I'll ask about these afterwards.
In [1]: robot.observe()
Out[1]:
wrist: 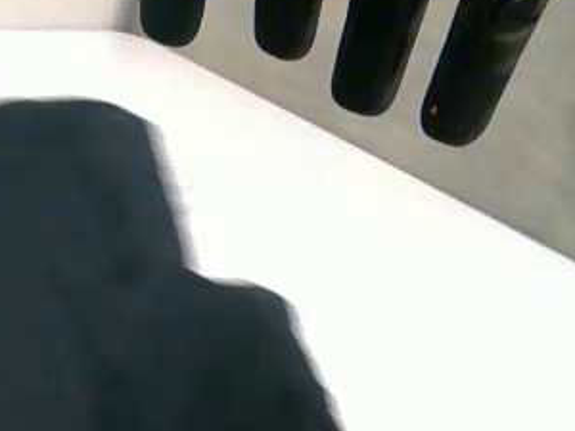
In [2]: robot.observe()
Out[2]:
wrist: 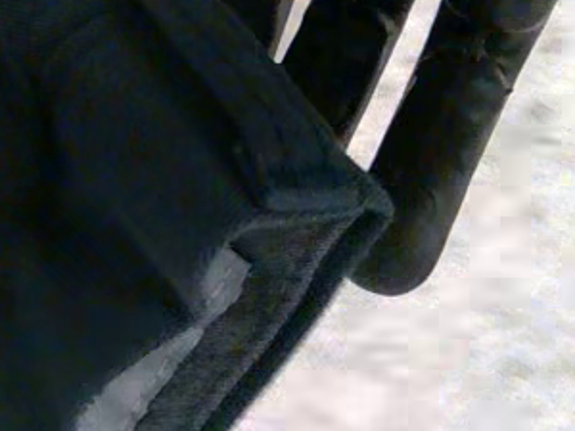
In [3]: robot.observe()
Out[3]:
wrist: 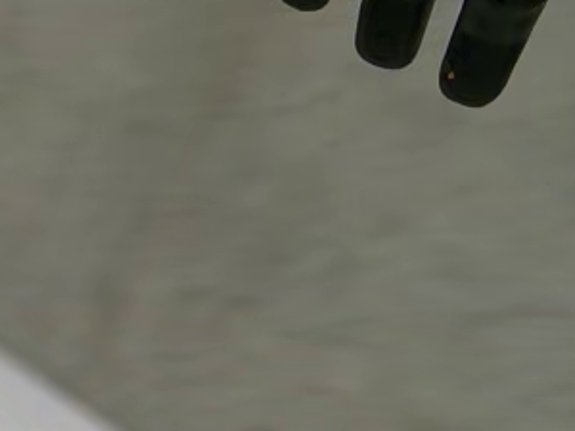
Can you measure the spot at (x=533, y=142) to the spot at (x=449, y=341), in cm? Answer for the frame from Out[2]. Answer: 14.8 cm.
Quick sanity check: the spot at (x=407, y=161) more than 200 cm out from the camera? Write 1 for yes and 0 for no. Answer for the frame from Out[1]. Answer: 0
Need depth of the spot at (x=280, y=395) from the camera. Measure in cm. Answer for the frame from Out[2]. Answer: 58.0 cm.
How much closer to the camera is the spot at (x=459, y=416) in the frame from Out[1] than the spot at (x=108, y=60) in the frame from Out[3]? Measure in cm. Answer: 20.5 cm.
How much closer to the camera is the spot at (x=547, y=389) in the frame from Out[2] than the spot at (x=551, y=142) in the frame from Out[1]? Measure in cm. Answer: 17.2 cm.
